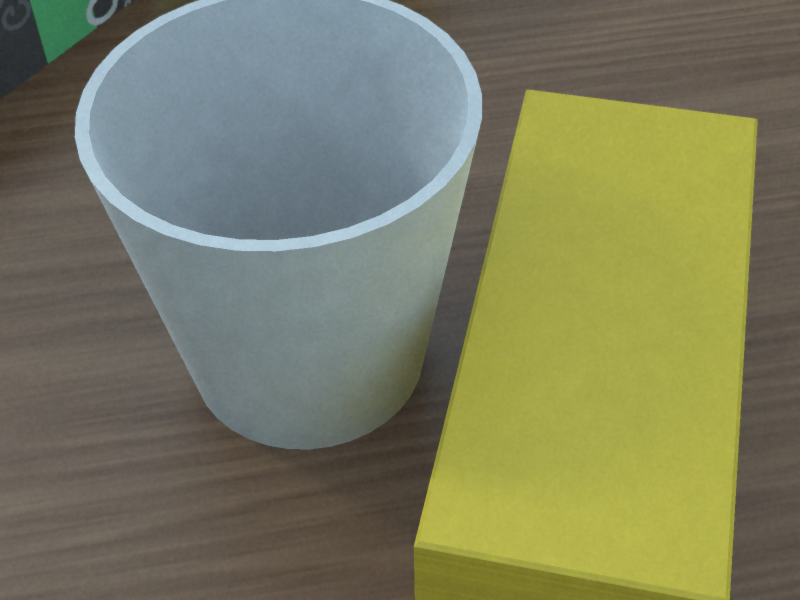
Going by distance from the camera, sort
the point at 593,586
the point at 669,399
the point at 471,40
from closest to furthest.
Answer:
the point at 593,586 → the point at 669,399 → the point at 471,40

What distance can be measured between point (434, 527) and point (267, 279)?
5.9cm

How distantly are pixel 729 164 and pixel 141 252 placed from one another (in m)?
0.148

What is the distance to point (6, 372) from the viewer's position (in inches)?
13.11

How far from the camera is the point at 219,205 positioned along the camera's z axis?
326 millimetres

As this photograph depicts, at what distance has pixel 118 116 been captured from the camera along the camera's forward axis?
0.284 metres

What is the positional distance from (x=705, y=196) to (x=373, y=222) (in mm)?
100

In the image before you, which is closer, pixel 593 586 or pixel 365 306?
pixel 593 586

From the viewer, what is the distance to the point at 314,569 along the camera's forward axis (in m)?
0.293

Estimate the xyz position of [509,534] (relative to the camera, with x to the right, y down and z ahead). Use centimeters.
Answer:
(2.1, 4.6, 24.6)

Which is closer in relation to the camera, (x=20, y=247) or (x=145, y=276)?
(x=145, y=276)

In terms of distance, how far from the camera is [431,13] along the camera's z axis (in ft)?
1.421

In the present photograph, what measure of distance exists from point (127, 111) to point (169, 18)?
0.024 meters

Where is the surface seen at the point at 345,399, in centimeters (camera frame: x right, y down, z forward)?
(-1.3, 2.4, 29.7)

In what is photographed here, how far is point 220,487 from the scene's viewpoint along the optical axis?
308mm

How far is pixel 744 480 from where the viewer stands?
307 millimetres

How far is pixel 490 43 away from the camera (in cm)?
42.2

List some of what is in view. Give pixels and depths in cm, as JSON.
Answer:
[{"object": "cup", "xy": [288, 165], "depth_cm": 32.8}]
